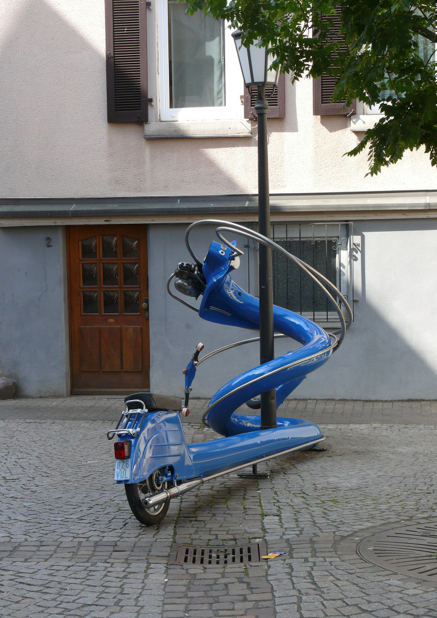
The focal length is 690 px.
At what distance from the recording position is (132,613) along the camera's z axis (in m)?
3.71

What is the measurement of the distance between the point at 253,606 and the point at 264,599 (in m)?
0.10

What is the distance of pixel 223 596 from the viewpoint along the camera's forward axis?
393 centimetres

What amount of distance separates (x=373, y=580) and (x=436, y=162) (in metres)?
2.80

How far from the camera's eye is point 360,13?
171 inches

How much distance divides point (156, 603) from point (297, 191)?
22.9ft

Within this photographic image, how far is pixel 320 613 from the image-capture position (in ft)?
11.9

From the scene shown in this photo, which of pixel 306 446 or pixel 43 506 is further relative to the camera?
pixel 306 446

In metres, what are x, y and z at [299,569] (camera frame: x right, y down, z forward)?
(0.49, 1.59, 4.21)

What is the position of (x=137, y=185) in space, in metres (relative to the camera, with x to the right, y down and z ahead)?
(-1.17, -1.78, 9.97)

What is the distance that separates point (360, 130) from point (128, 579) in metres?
7.28

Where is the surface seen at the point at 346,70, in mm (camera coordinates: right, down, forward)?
(908, -1694, 4918)

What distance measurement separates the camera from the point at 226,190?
9.88 meters

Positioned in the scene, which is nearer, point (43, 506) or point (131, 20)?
point (43, 506)

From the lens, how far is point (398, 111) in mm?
4543

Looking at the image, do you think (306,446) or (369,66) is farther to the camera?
(306,446)

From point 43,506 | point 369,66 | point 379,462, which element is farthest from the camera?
point 379,462

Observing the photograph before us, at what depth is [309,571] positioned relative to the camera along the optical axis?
4168mm

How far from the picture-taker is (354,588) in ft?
12.7

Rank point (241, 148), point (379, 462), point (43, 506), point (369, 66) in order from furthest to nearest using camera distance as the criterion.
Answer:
1. point (241, 148)
2. point (379, 462)
3. point (43, 506)
4. point (369, 66)

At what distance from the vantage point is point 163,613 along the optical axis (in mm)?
3725

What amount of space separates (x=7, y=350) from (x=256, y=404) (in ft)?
15.9

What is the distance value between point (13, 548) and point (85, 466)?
195 cm
